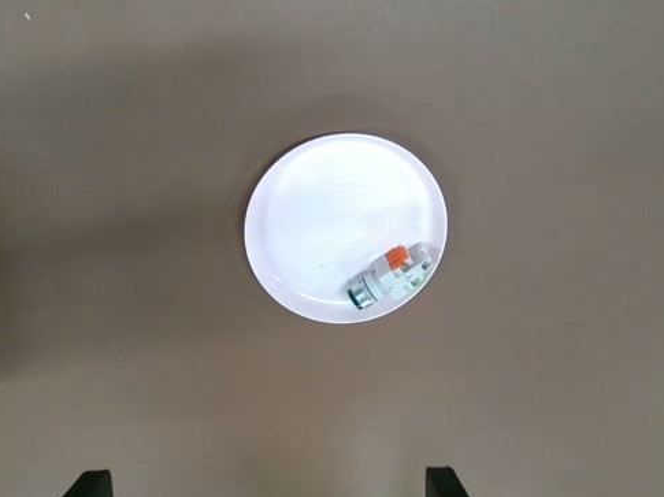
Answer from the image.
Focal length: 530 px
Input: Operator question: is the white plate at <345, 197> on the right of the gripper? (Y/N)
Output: Y
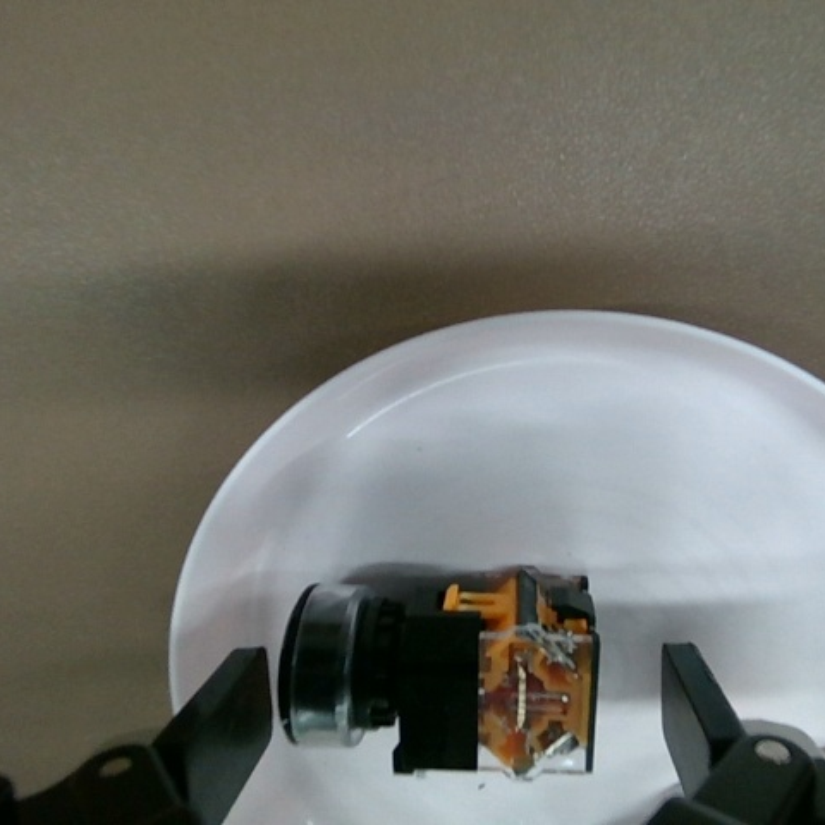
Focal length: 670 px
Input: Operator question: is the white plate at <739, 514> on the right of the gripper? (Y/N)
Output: Y
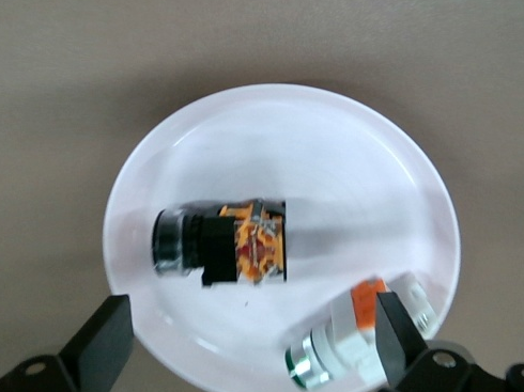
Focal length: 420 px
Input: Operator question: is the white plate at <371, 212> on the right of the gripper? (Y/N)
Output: Y
